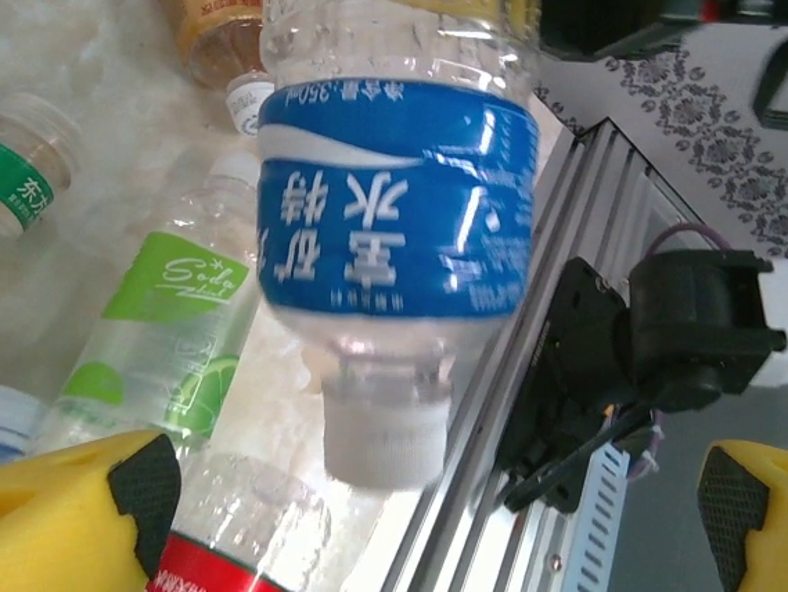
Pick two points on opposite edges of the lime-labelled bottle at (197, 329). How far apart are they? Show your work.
Actual span ≈ 5.4 cm
Opposite edges: (117, 289), (241, 351)
Span in the image = √((241 − 117)² + (351 − 289)²) = 139 px
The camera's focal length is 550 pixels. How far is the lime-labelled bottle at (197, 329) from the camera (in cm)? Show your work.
Depth = focal length × actual span / span in the image = 550 × 5.4 / 139 = 21.4 cm
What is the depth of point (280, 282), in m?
0.11
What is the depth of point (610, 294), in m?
0.47
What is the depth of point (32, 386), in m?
0.23
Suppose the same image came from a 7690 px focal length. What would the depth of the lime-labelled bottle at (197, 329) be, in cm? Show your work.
Depth = focal length × actual span / span in the image = 7690 × 5.4 / 139 = 298.7 cm
